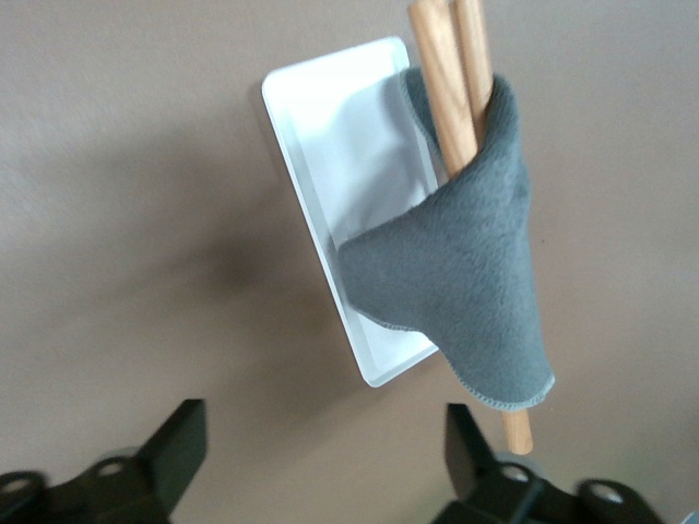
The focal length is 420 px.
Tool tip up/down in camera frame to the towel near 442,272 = up
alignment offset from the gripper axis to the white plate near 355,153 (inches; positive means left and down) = (+0, -5)
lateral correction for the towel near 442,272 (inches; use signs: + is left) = -2
